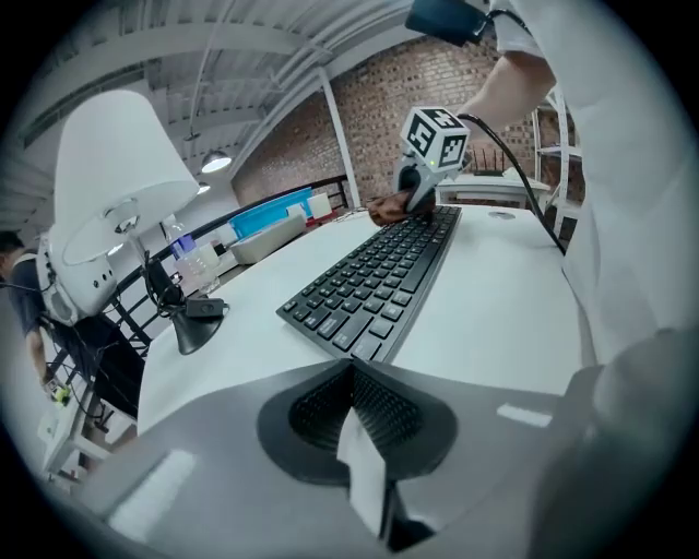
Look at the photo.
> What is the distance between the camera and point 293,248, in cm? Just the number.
42.4
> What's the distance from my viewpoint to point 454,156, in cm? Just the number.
19.0
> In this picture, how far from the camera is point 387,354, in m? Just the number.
0.111
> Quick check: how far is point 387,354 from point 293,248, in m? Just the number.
0.384
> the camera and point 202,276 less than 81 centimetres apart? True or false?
True
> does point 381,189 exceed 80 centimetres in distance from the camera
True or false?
True
